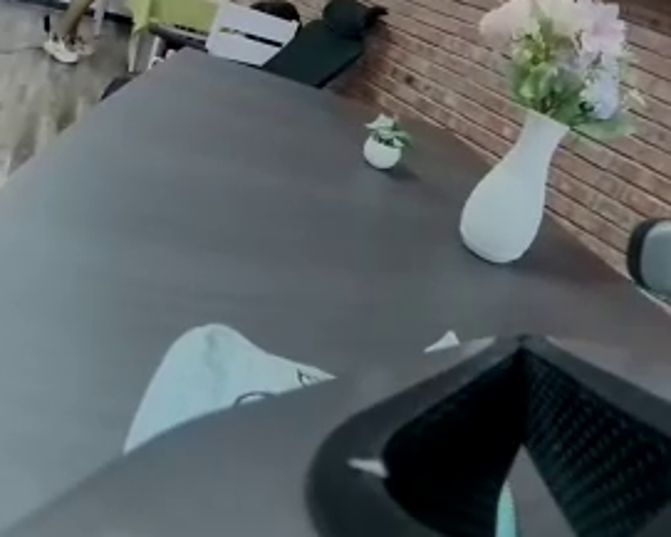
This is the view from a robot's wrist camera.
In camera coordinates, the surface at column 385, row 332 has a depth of 12.7 in.
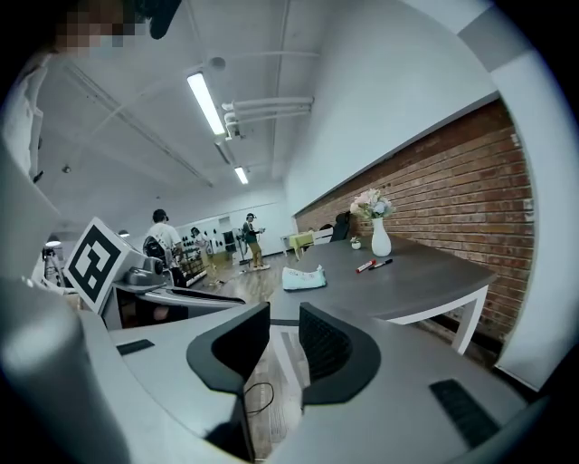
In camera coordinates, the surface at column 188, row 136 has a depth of 83.7 in.
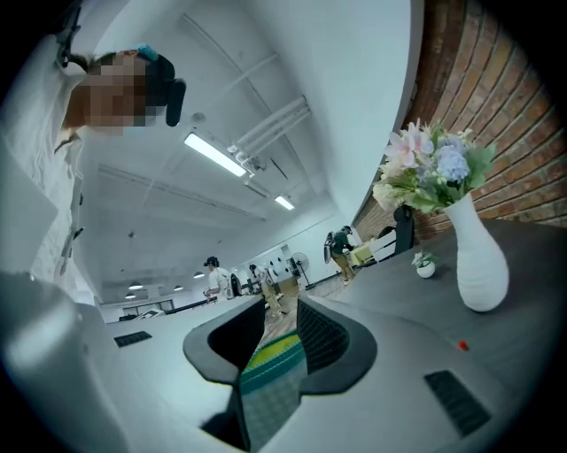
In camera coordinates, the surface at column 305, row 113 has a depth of 61.3 in.
